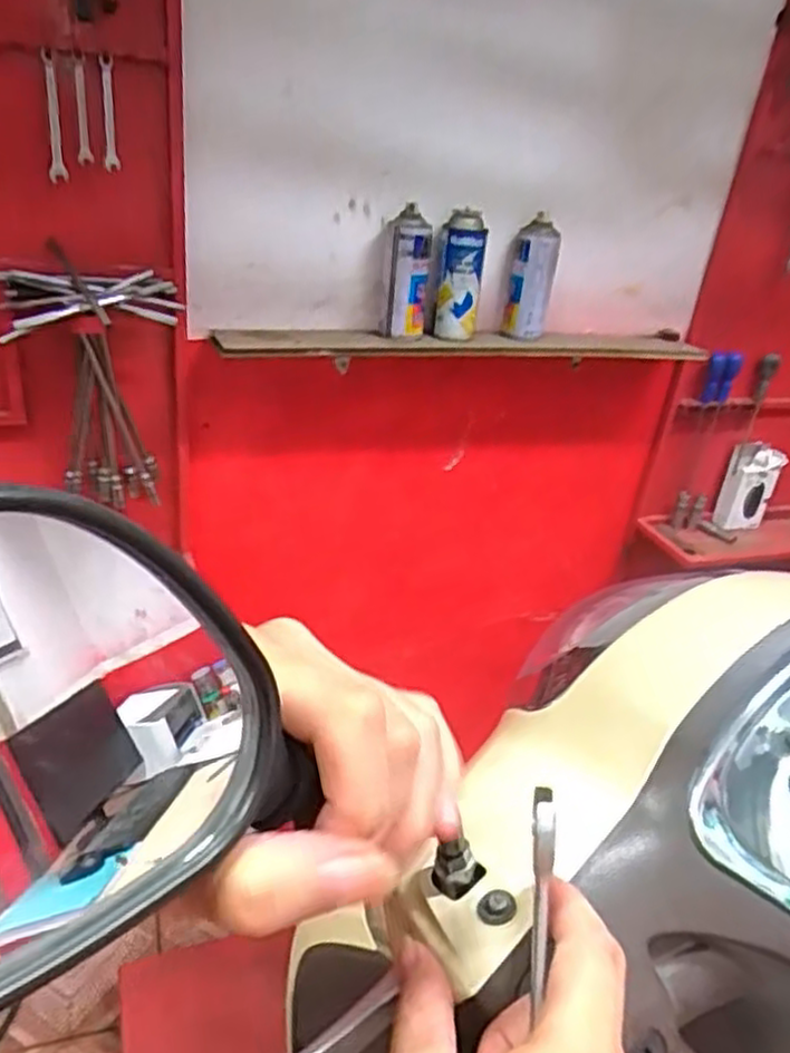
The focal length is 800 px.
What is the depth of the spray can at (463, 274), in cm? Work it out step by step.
Opposite edges: (467, 207), (450, 341)
Physical size ~ 18.2 cm
Size in pixels = sqrt((467 - 450)**2 + (341 - 207)**2) = 135 px
Distance from the camera = focal length * physical size / size in pixels = 800 * 18.2 / 135 = 107.9 cm
